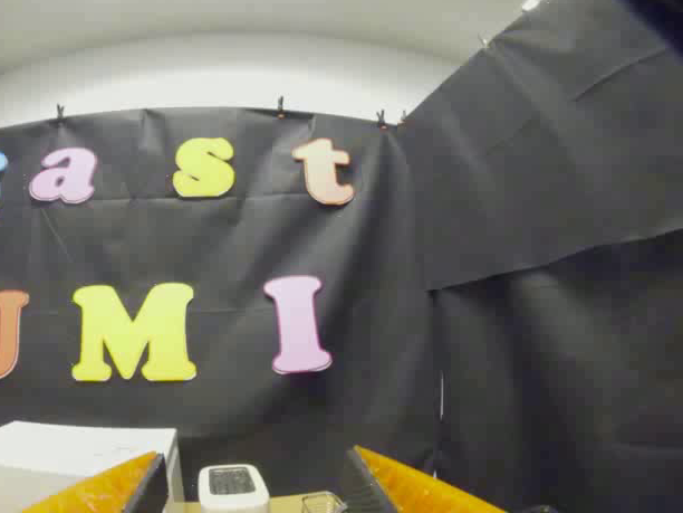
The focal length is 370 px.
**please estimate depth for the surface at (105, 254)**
approximately 35 in

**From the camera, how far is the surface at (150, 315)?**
approximately 35 in

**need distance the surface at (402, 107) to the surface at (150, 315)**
approximately 57 in

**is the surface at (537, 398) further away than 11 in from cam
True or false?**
true

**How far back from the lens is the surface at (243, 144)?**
approximately 46 in

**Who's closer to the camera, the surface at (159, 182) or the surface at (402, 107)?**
the surface at (159, 182)

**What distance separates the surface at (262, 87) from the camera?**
approximately 53 in

